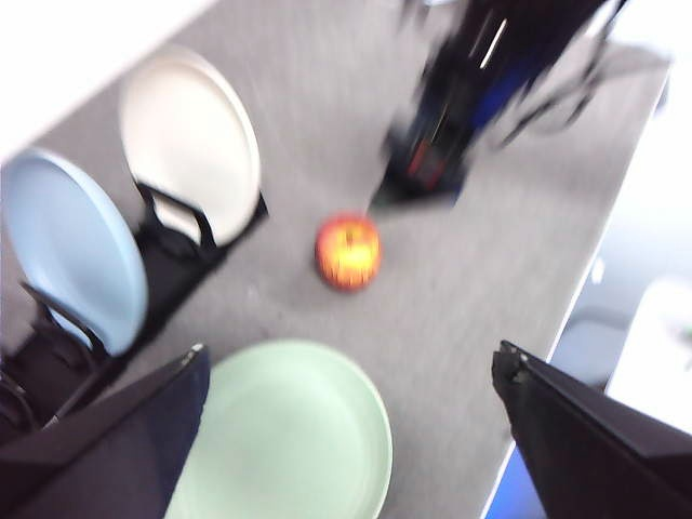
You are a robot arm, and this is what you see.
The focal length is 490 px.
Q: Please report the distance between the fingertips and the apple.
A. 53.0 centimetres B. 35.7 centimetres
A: B. 35.7 centimetres
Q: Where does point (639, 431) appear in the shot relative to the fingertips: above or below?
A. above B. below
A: B. below
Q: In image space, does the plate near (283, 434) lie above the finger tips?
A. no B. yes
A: A. no
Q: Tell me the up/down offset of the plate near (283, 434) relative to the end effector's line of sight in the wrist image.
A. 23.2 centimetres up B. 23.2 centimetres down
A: B. 23.2 centimetres down
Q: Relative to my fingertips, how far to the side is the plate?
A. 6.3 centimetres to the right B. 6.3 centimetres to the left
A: B. 6.3 centimetres to the left
